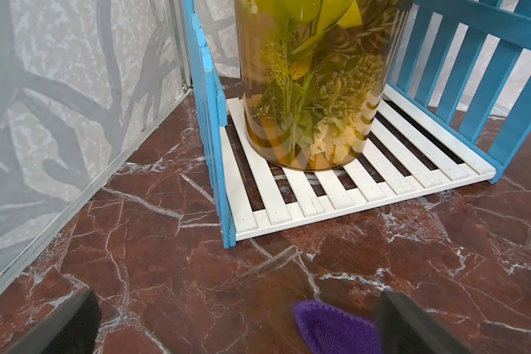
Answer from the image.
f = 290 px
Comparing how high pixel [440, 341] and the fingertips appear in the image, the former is lower.
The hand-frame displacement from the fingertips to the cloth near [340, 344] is 2.8 inches right, 4.5 inches down and 2.2 inches forward.
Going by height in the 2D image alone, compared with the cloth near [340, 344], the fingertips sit higher.
